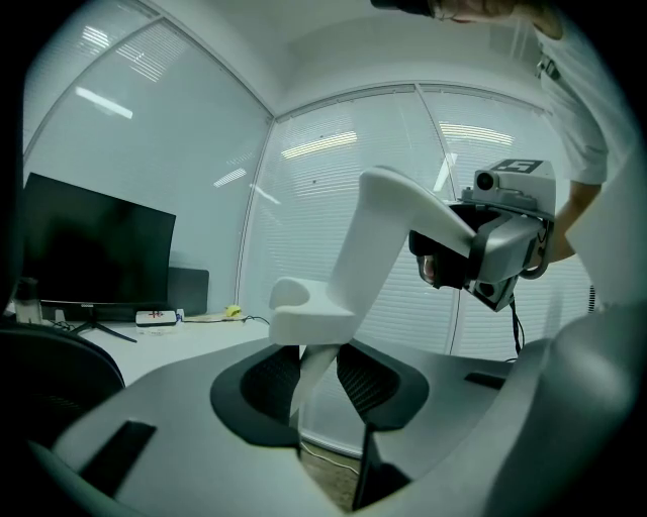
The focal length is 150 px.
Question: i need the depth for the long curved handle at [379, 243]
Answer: 0.068 m

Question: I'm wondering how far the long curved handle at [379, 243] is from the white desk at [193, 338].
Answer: 0.691 m

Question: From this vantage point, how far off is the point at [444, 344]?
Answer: 0.472 m

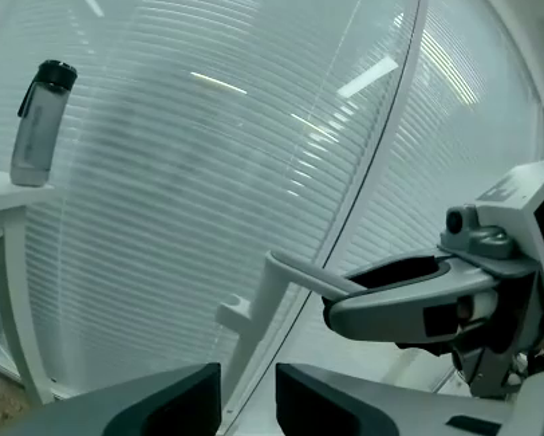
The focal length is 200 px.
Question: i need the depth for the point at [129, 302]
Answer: 0.361 m

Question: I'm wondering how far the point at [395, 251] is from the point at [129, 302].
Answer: 0.675 m

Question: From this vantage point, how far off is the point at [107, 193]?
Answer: 0.329 m

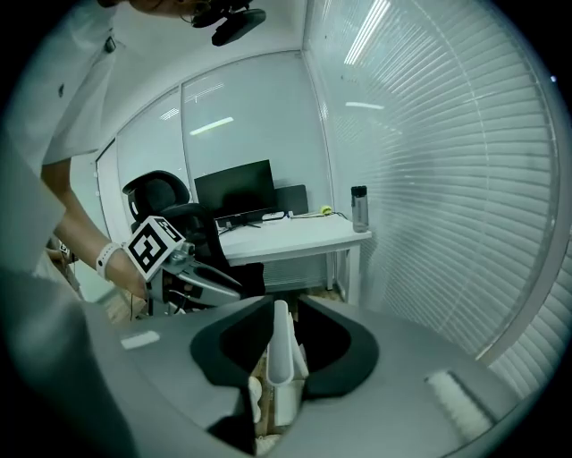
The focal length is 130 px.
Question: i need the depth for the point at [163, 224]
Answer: 0.183 m

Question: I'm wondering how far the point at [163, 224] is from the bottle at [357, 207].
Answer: 0.647 m

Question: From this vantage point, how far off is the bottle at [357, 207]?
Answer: 0.554 m

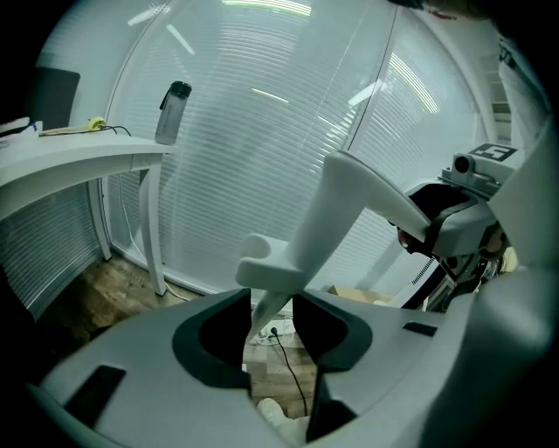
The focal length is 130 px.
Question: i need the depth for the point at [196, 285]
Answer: 0.683 m

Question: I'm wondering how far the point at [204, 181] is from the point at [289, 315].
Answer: 0.946 m

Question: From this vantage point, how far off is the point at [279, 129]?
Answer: 0.389 m

